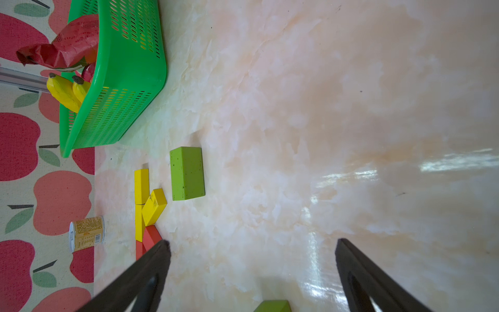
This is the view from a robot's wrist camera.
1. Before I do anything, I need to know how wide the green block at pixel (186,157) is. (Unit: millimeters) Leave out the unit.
40
